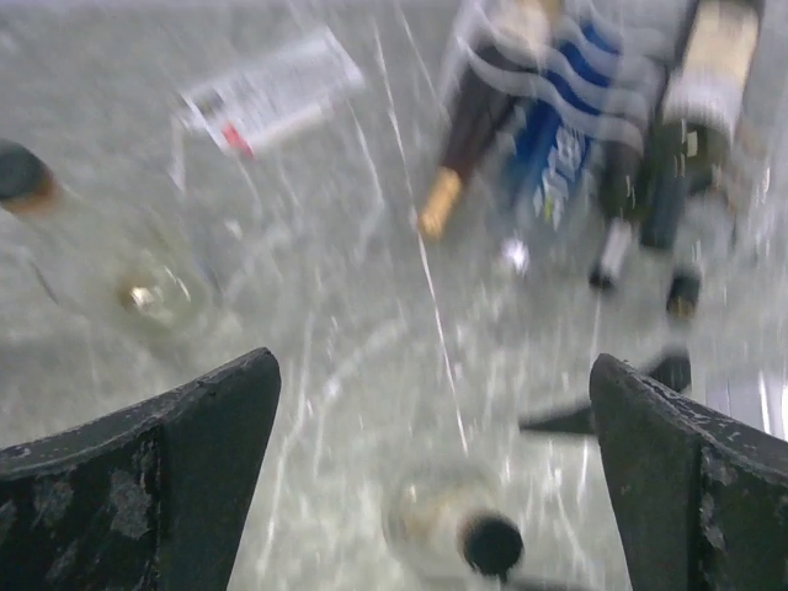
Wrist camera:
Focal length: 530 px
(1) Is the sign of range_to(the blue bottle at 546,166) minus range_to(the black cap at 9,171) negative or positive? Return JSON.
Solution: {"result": "positive"}
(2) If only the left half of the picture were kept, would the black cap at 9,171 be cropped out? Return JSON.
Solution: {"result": "no"}
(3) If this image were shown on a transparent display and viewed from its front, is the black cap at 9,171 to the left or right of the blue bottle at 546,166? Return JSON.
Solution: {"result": "left"}
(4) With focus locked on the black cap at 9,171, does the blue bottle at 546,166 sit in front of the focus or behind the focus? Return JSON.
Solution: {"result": "behind the focus"}
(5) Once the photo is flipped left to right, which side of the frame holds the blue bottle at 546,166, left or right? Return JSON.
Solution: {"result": "left"}
